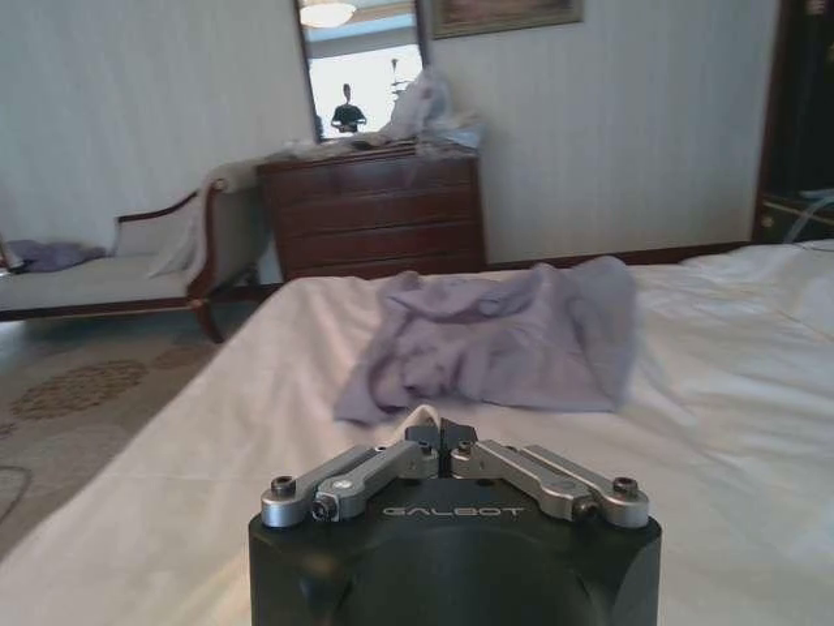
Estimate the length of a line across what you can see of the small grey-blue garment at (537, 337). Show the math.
Physical size: about 45.2 cm
Opposite edges: (369, 346), (635, 333)
Size in the image = sqrt((635 - 369)^2 + (346 - 333)^2) = 266 px
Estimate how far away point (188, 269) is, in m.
2.695
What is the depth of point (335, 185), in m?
2.657
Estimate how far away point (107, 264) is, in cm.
313.4
